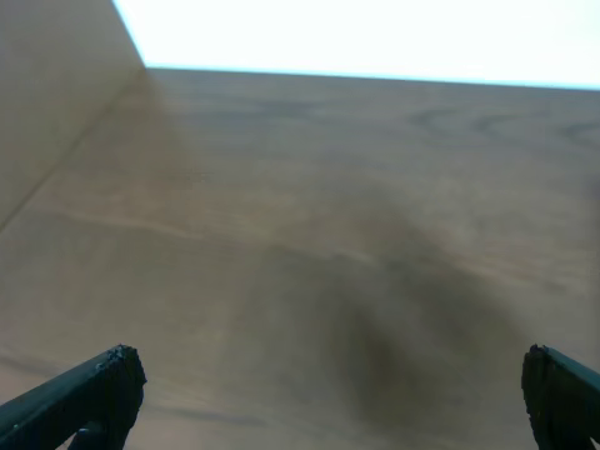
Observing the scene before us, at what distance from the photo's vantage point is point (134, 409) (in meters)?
0.097

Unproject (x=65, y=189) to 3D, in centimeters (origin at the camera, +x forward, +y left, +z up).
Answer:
(60.0, 33.3, 5.1)

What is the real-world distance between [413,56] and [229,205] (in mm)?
354

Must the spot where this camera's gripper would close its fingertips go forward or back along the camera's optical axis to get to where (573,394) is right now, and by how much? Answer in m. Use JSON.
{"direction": "back", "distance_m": 0.022}

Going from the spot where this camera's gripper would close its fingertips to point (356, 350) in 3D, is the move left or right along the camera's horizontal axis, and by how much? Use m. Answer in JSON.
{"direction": "right", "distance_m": 0.049}

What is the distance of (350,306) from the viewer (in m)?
0.416

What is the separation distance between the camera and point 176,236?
0.512 meters

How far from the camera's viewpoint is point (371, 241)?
458mm

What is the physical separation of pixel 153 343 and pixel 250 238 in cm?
15.4

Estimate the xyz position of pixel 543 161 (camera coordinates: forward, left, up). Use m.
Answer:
(0.487, -0.305, 0.079)

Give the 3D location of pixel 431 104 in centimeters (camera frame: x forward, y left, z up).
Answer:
(58.5, -19.4, 17.8)

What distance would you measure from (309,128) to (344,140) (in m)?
0.061

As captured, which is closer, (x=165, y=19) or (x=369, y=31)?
(x=369, y=31)

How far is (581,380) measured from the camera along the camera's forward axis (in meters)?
0.071

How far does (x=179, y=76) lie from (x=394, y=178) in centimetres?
45.3

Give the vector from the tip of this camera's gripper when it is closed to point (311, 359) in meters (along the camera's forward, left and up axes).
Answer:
(0.295, -0.006, -0.095)

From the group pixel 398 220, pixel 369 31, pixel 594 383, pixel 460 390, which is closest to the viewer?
pixel 594 383

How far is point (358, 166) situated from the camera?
533 millimetres

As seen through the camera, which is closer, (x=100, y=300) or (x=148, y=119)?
(x=100, y=300)

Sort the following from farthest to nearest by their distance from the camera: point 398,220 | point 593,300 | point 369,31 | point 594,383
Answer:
1. point 369,31
2. point 398,220
3. point 593,300
4. point 594,383

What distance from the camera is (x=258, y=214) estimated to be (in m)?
0.511

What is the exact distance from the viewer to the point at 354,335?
397mm

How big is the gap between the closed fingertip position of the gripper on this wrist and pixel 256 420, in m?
0.308

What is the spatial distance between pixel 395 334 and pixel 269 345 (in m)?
0.125

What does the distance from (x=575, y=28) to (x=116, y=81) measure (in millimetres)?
708

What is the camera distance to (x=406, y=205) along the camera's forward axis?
0.481m
